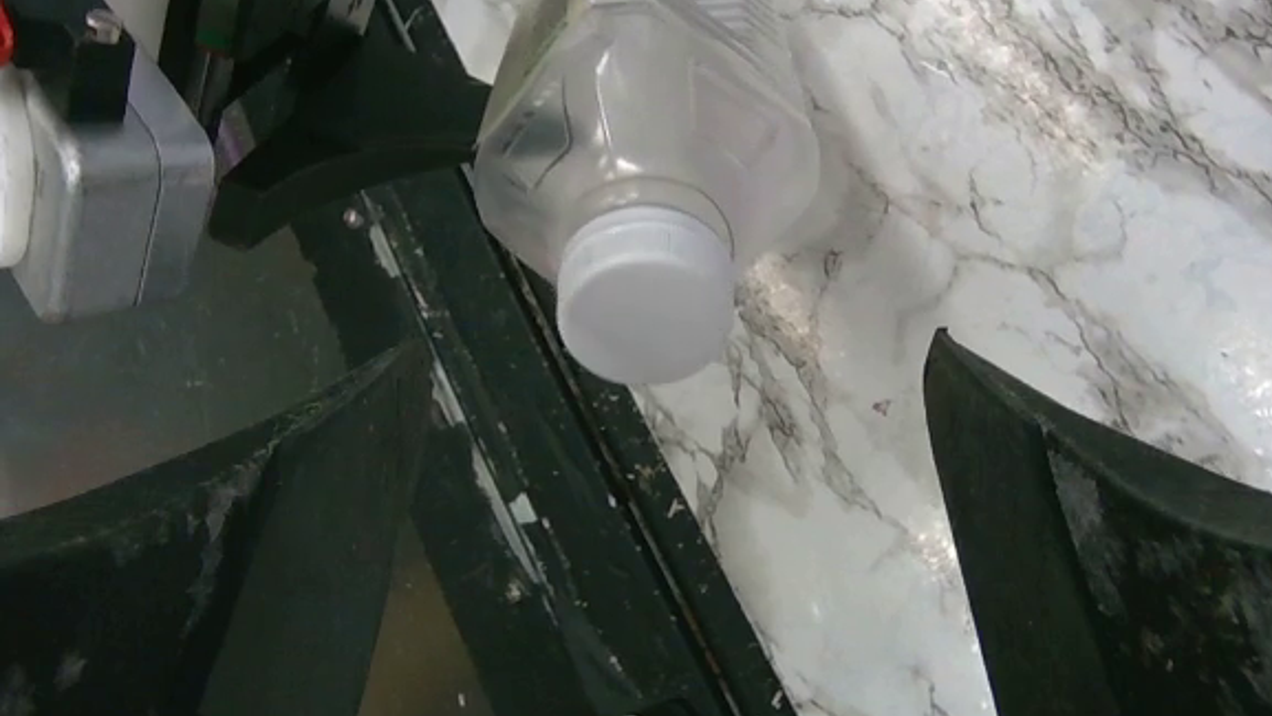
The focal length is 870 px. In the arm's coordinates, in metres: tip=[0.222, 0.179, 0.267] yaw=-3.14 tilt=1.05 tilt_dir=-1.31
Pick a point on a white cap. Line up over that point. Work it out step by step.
White cap: pixel (644, 274)
Spot straight below the gripper: (932, 353)
Gap right in the picture ~ -0.021 m
Gap up in the picture ~ 0.018 m
Picture right, in the arm's axes = (cos(yaw), sin(yaw)) = (cos(-3.14), sin(-3.14)) = (-1.000, -0.002)
Picture up, in the arm's axes = (-sin(yaw), cos(yaw)) = (0.002, -1.000)
Move = gap right * picture right + gap up * picture up = -0.021 * (-1.000, -0.002) + 0.018 * (0.002, -1.000) = (0.021, -0.018) m
New position = tip + move = (0.222, 0.179) + (0.021, -0.018) = (0.243, 0.161) m
Length of the move = sqrt(0.021**2 + (-0.018)**2) = 0.028 m
Lined up already (within 0.02 m)? 0.028 >= 0.02, so no
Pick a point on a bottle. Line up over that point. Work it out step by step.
Bottle: pixel (649, 155)
Spot straight below the gripper: (932, 353)
Gap right in the picture ~ -0.029 m
Gap up in the picture ~ 0.048 m
Picture right, in the arm's axes = (cos(yaw), sin(yaw)) = (cos(-3.14), sin(-3.14)) = (-1.000, -0.002)
Picture up, in the arm's axes = (-sin(yaw), cos(yaw)) = (0.002, -1.000)
Move = gap right * picture right + gap up * picture up = -0.029 * (-1.000, -0.002) + 0.048 * (0.002, -1.000) = (0.029, -0.048) m
New position = tip + move = (0.222, 0.179) + (0.029, -0.048) = (0.251, 0.131) m
Length of the move = sqrt(0.029**2 + (-0.048)**2) = 0.056 m
Lined up already (within 0.02 m)? 0.056 >= 0.02, so no
